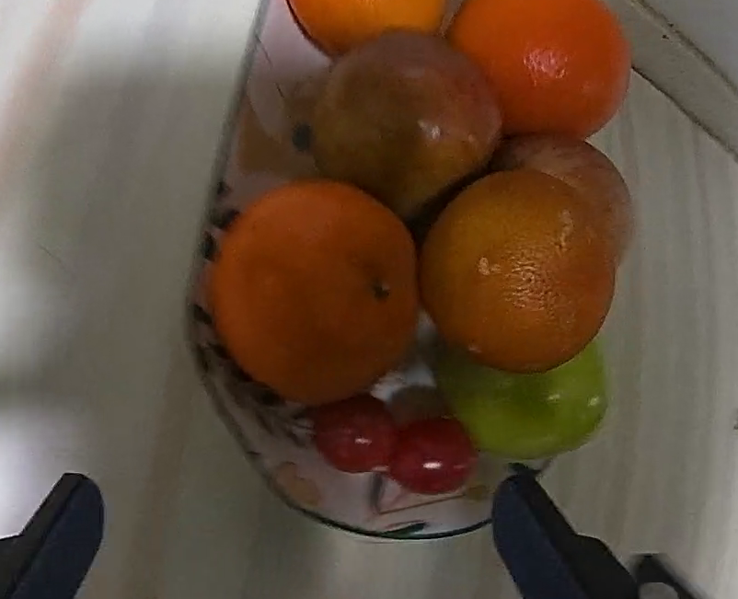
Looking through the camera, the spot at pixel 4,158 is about 16.5 centimetres away.
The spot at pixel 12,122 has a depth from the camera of 16.8 centimetres.
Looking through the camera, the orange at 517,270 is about 14.1 centimetres away.
